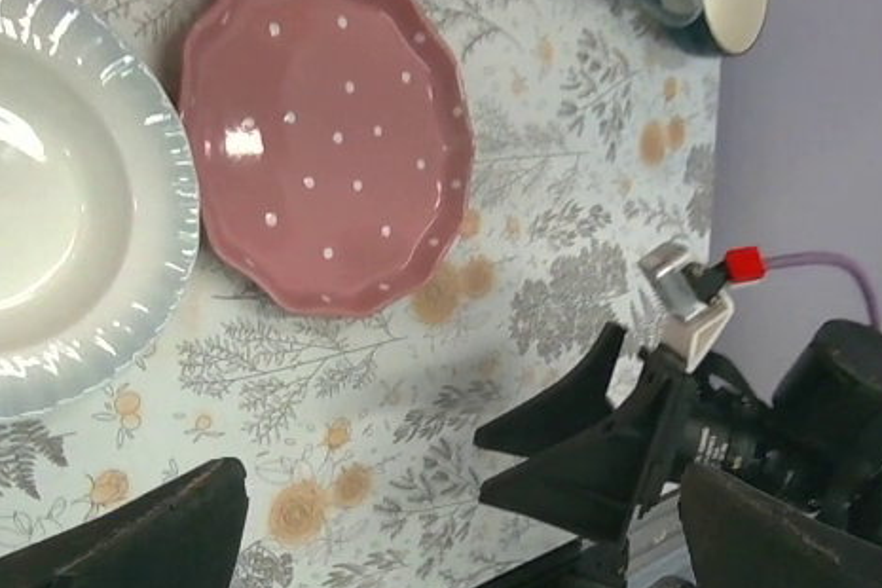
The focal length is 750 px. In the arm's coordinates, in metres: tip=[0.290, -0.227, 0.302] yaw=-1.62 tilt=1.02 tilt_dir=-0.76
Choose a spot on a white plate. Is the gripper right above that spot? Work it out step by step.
White plate: pixel (38, 183)
Spot straight below the gripper: (49, 362)
Error right in the picture ≈ 0.007 m
Error up in the picture ≈ 0.077 m
Picture right, in the arm's axes = (cos(yaw), sin(yaw)) = (cos(-1.62), sin(-1.62)) = (-0.049, -0.999)
Picture up, in the arm's axes = (-sin(yaw), cos(yaw)) = (0.999, -0.049)
Move = error right × picture right + error up × picture up = 0.007 × (-0.049, -0.999) + 0.077 × (0.999, -0.049) = (0.077, -0.011) m
New position = tip + move = (0.290, -0.227) + (0.077, -0.011) = (0.367, -0.238) m
Length of the move = √(0.077² + (-0.011)²) = 0.078 m
Lined up (within 0.02 m)? 0.078 ≥ 0.02, so no
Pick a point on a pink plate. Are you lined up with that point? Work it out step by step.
Pink plate: pixel (321, 88)
Spot straight below the gripper: (49, 362)
Error right in the picture ≈ 0.154 m
Error up in the picture ≈ 0.139 m
Picture right, in the arm's axes = (cos(yaw), sin(yaw)) = (cos(-1.62), sin(-1.62)) = (-0.049, -0.999)
Picture up, in the arm's axes = (-sin(yaw), cos(yaw)) = (0.999, -0.049)
Move = error right × picture right + error up × picture up = 0.154 × (-0.049, -0.999) + 0.139 × (0.999, -0.049) = (0.131, -0.161) m
New position = tip + move = (0.290, -0.227) + (0.131, -0.161) = (0.421, -0.388) m
Length of the move = √(0.131² + (-0.161)²) = 0.208 m
Lined up (within 0.02 m)? 0.208 ≥ 0.02, so no
